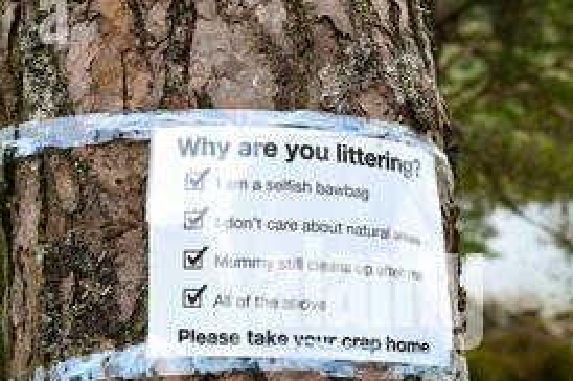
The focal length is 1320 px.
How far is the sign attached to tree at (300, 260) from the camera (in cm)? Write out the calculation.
Endpoints: (148, 245), (445, 245)
Real size ≈ 31.7 cm
Size in pixels = 445 - 148 = 297 px
Depth = focal length · real size / size in pixels = 1320 · 31.7 / 297 = 140.9 cm
